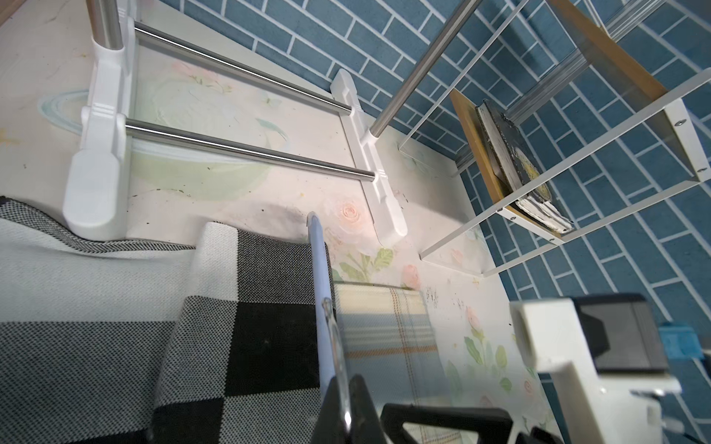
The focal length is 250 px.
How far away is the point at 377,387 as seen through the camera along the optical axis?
0.28 metres

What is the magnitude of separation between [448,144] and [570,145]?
279 mm

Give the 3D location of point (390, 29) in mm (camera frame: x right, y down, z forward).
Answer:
(86, -393, 501)

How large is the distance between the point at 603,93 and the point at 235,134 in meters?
0.75

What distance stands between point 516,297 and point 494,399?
28.3cm

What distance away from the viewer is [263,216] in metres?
0.33

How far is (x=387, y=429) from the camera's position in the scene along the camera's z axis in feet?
0.54

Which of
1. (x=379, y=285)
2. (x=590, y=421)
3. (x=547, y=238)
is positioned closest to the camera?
(x=590, y=421)

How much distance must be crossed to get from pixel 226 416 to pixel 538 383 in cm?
59.6

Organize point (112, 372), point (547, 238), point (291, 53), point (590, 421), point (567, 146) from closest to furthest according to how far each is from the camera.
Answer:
point (590, 421) < point (112, 372) < point (547, 238) < point (291, 53) < point (567, 146)

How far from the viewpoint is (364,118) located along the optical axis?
50.2 centimetres

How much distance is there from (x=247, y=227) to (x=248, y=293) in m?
0.09

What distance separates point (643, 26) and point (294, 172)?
74.1 cm

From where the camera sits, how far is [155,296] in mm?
211

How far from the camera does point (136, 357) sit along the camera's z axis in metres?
0.19

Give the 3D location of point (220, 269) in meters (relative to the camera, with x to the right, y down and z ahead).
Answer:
(-0.128, 0.030, 0.249)

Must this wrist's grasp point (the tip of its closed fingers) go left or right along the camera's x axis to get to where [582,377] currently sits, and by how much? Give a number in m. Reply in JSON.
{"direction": "right", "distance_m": 0.091}

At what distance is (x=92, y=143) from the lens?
222 mm

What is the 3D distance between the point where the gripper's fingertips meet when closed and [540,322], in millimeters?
88

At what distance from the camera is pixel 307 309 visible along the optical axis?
0.905 feet

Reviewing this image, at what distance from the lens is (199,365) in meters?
0.20

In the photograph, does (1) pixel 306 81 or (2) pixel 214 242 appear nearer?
(2) pixel 214 242

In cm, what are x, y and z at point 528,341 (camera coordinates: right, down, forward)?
(8.1, 4.4, 11.1)

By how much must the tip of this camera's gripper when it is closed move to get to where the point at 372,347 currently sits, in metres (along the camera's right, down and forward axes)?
(0.030, 0.075, 0.206)

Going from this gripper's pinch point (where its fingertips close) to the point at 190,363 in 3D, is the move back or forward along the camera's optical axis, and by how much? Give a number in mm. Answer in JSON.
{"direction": "forward", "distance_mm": 106}

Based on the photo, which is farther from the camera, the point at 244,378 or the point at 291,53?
the point at 291,53

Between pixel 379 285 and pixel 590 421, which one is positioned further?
pixel 379 285
